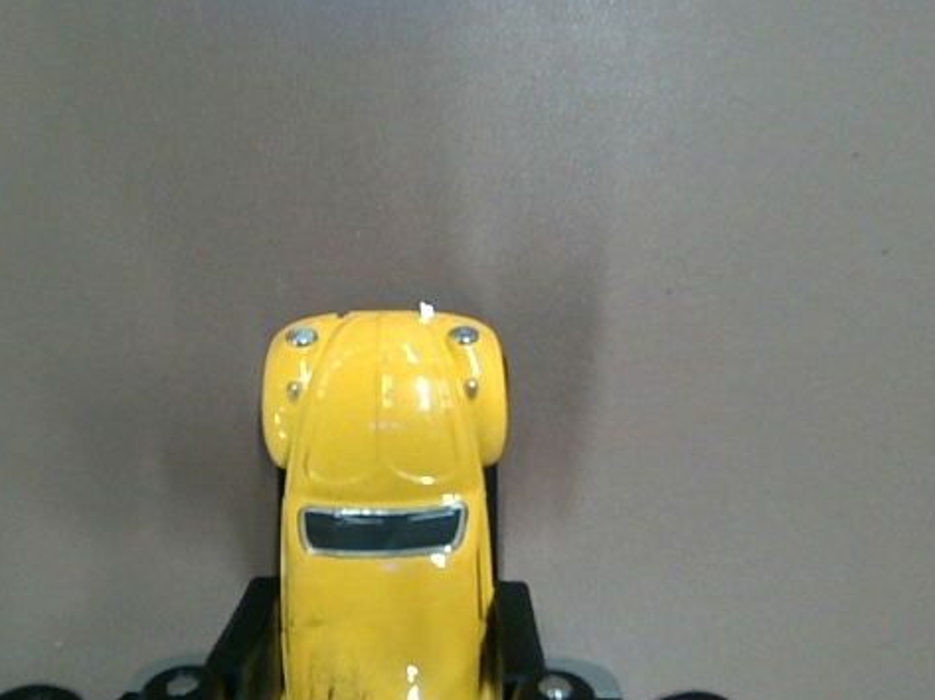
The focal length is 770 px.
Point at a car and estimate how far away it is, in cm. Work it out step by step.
Position in the image: (382, 538)
Endpoints: (279, 560), (493, 560)
Apparent size = 493 - 279 = 214 px
Real size ≈ 3.8 cm
Depth = focal length * real size / apparent size = 770 * 3.8 / 214 = 13.7 cm
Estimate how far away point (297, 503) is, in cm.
13.1
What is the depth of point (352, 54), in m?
0.159
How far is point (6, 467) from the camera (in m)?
0.163
